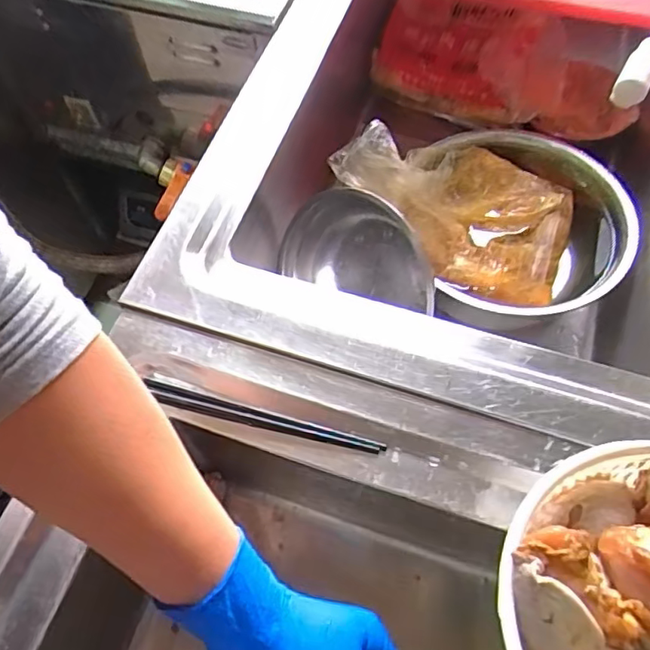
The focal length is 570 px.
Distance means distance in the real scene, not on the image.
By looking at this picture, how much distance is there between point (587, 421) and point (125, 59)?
820mm

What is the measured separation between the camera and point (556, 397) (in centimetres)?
45.3

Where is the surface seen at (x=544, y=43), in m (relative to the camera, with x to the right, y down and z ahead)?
(0.375, -0.481, 0.976)

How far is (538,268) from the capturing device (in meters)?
0.72

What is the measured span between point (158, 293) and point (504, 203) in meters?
0.47

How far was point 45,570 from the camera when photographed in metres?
0.41

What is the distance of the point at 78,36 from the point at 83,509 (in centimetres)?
77.9

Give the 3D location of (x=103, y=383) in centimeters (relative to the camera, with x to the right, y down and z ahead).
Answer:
(-10.8, 2.8, 27.9)

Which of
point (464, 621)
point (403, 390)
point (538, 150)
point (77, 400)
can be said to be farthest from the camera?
point (538, 150)

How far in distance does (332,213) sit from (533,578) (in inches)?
19.15

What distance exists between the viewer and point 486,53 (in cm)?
101.6

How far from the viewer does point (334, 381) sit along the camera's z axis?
1.526 feet

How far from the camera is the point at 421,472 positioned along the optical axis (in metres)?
0.43

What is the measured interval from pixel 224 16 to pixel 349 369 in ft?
1.64

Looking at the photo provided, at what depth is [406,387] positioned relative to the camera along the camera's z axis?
0.46m

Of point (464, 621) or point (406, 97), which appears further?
point (406, 97)

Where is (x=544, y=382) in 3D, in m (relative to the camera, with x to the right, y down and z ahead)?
(0.177, 0.046, 0.460)

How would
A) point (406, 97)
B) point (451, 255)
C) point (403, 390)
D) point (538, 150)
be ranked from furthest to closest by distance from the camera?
1. point (406, 97)
2. point (538, 150)
3. point (451, 255)
4. point (403, 390)

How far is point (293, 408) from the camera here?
457 millimetres

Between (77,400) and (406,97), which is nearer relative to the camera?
(77,400)

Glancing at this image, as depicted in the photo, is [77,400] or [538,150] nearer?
[77,400]

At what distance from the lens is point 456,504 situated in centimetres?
42.1

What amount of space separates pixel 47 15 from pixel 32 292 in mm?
734
